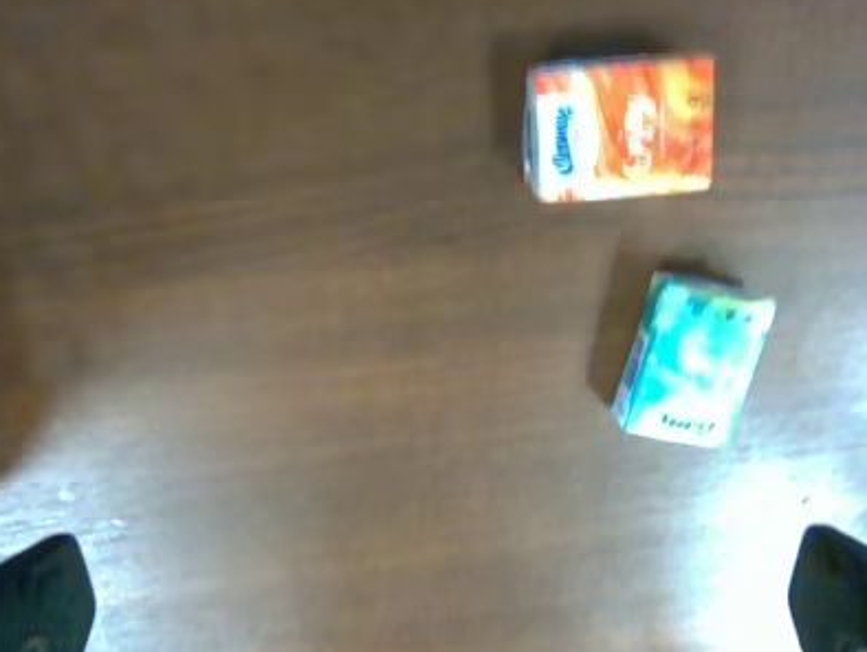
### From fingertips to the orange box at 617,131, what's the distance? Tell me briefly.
The Euclidean distance from the gripper fingertips to the orange box at 617,131 is 24.0 cm.

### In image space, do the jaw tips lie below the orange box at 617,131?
Yes.

